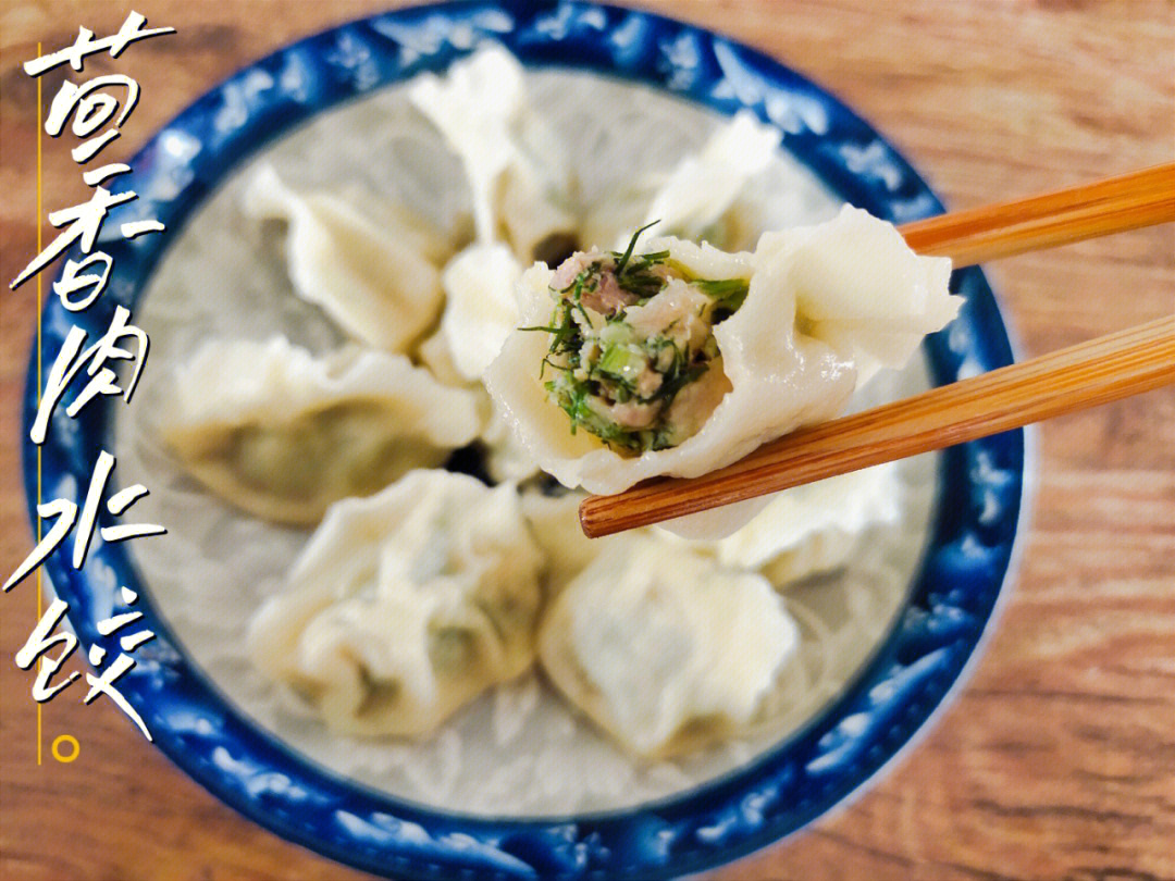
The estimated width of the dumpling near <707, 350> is 3.4cm.
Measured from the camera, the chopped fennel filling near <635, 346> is 15.6cm away.
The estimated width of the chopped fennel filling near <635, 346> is 2.6cm.
